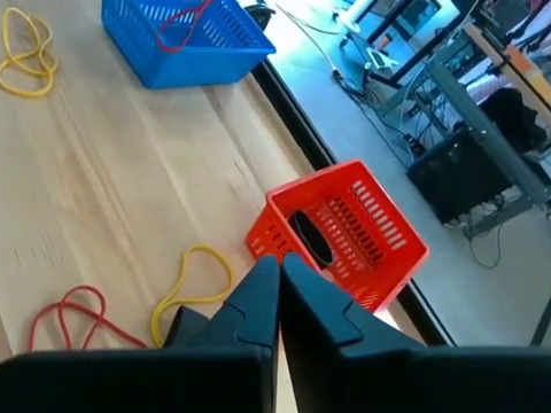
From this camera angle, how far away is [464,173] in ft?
8.57

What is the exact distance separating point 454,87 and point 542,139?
2.354 ft

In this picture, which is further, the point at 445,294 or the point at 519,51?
the point at 519,51

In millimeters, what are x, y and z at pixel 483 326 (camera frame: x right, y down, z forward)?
(1223, 708, 2283)

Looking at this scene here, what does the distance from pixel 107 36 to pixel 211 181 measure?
17.4 centimetres

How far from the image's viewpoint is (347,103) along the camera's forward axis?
287.3 centimetres

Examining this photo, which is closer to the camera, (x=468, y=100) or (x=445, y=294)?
(x=445, y=294)

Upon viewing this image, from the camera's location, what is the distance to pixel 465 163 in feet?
8.54

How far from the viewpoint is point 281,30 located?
293.8cm

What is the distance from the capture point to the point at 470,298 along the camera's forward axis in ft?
7.78

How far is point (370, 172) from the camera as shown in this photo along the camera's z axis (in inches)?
14.48

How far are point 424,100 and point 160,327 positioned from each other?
340.2 cm

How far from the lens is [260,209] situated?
33.4cm

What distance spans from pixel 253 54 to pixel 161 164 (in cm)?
15.8

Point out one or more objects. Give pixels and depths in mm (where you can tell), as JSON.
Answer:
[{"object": "blue basket", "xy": [183, 41]}, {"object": "red band", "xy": [75, 316]}, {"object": "red basket", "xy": [343, 234], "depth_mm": 381}, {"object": "yellow band", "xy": [200, 275]}]

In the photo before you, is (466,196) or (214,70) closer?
(214,70)

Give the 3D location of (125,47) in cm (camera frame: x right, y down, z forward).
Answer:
(-13.5, -14.4, 32.5)

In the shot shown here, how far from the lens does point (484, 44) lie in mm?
2701
